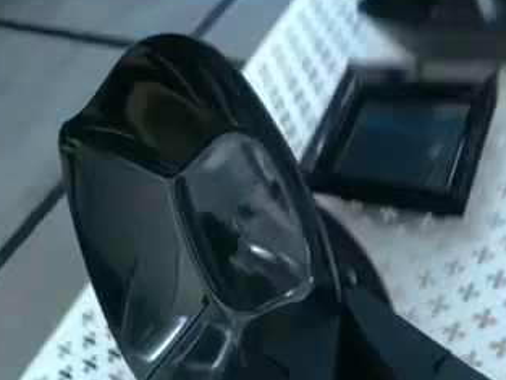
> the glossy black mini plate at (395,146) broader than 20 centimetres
No.
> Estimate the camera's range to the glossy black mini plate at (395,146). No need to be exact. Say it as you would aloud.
Twenty centimetres.
